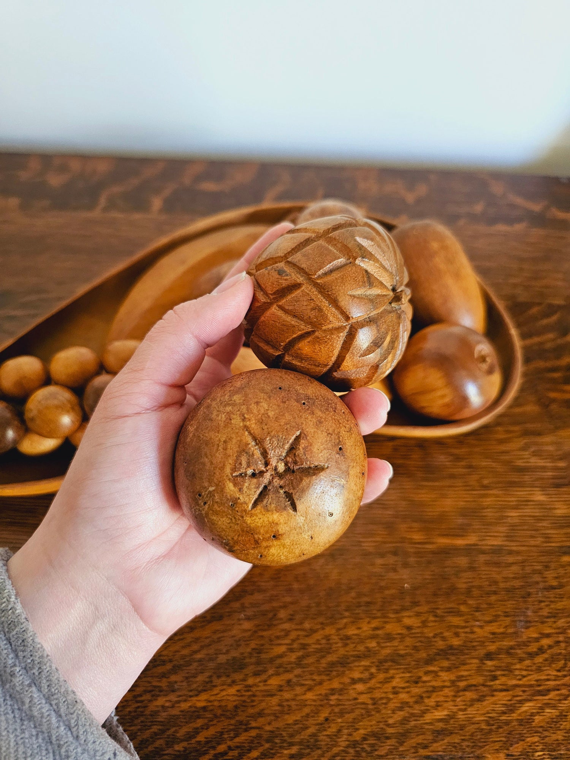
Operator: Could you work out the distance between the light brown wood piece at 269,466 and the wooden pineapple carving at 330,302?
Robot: about 2.3 inches
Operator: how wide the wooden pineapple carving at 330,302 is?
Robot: about 2.3 inches
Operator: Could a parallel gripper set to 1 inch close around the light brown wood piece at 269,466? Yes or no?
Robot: no
